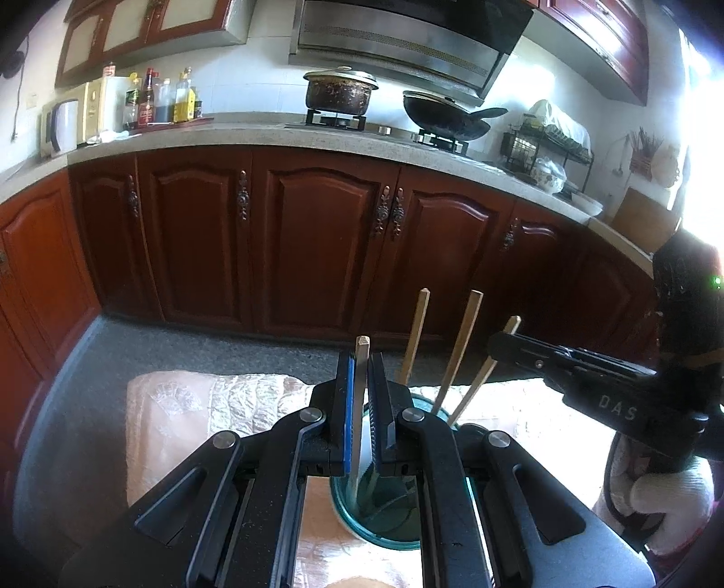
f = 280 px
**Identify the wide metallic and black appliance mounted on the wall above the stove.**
It is a range hood.

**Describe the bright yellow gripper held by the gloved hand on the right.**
The gripper on the right is black, not bright yellow.

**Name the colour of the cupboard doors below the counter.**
Reddish brown

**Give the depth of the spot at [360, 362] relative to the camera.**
118 millimeters

